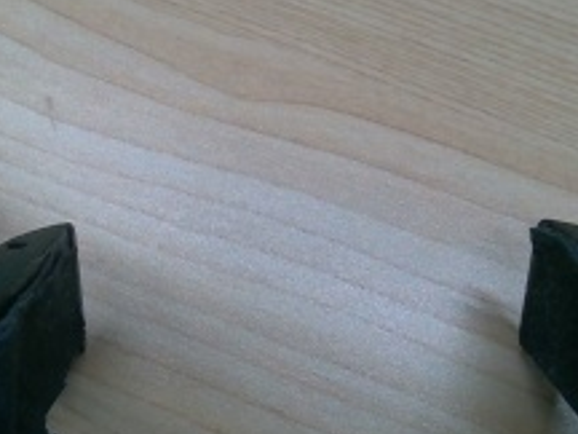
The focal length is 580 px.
Q: What is the distance between the camera and point (413, 68) in m?
A: Approx. 0.137 meters
Q: i need the depth for point (81, 223)
I need it in m.
A: Approx. 0.113 meters
Q: Can you tell me which is farther away, point (73, 285) or point (325, 97)?
A: Point (325, 97)
Q: depth from camera for point (525, 199)
I need it in m.
A: Approx. 0.122 meters
Q: Tell me the distance between the camera and point (365, 81). I need it in m.
A: Approx. 0.134 meters
Q: What is the direct line distance between point (325, 97) and point (73, 285) in m?
A: Approx. 0.072 meters
Q: Find the distance between point (458, 204) and the camera. I need it in m.
A: Approx. 0.120 meters
